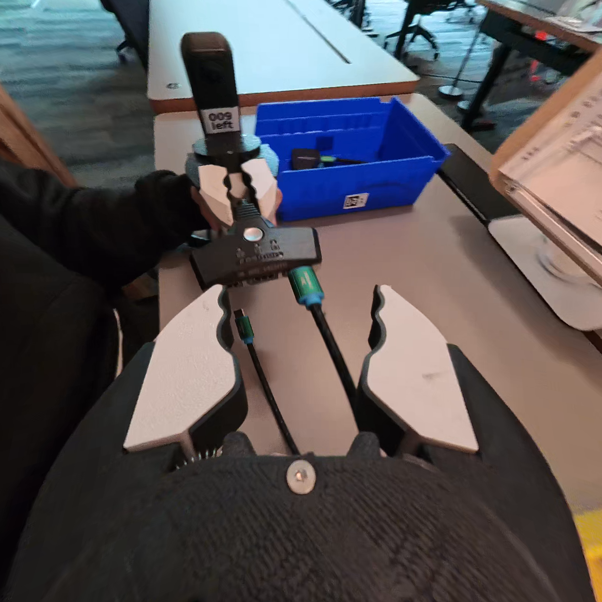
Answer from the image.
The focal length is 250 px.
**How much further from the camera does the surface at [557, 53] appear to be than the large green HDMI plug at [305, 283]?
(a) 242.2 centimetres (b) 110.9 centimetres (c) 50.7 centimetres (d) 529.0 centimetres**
b

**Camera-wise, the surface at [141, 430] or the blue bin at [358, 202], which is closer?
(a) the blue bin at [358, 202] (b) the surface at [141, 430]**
b

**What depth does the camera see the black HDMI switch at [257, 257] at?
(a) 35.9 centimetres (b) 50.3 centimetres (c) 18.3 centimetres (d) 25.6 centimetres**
c

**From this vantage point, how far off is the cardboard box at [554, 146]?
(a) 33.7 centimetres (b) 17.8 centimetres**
a

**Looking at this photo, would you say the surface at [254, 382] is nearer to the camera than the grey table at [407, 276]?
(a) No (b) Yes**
b

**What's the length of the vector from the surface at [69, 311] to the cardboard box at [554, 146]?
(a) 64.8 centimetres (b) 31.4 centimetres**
a

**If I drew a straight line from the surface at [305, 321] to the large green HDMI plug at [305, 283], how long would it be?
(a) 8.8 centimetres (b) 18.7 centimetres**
b

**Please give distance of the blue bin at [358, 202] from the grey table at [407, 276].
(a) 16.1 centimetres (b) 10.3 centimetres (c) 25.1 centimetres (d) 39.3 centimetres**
a

